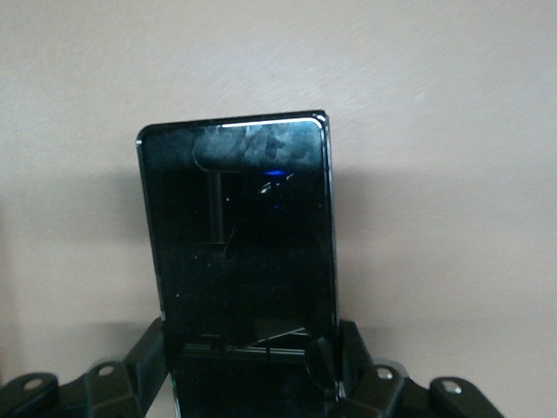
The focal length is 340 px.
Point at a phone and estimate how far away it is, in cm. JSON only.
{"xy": [238, 202], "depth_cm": 11.5}
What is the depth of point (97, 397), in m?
0.096
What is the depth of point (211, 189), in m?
0.115
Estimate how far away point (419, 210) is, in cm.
14.1
